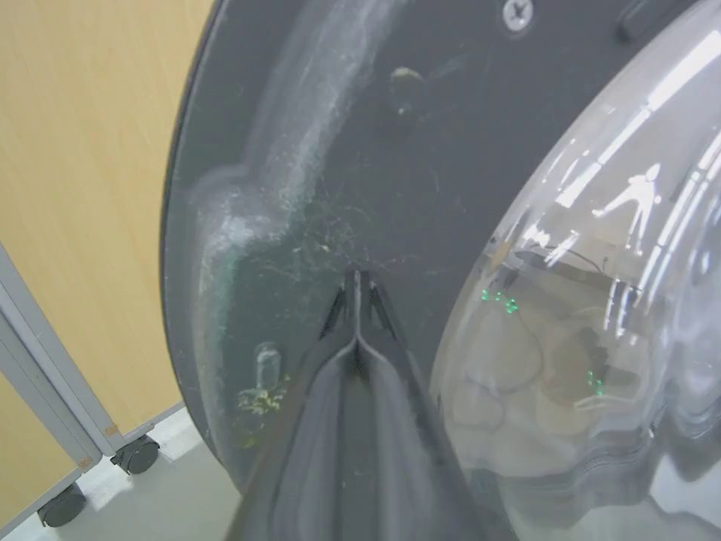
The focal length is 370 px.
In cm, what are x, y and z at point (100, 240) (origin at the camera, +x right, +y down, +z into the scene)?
(-26.9, -3.1, 37.5)

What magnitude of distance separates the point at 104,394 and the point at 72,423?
2.36 inches

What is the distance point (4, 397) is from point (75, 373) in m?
0.085

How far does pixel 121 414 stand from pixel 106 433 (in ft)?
0.119

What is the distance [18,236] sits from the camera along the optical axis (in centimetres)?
33.2

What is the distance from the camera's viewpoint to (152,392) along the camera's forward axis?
0.465 m

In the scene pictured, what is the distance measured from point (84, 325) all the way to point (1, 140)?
0.198 metres

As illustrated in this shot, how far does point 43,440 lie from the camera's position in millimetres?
439

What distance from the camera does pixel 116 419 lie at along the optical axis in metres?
0.455

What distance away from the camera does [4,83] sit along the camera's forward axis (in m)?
0.338

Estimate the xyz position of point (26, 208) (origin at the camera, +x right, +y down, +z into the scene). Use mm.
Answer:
(-321, -59, 342)

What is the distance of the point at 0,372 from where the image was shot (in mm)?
377

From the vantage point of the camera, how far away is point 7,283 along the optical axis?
332 millimetres

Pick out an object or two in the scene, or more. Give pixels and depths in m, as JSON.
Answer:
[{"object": "wood-coloured panel", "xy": [37, 149], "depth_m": 0.358}]

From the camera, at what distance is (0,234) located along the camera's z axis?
1.077 ft
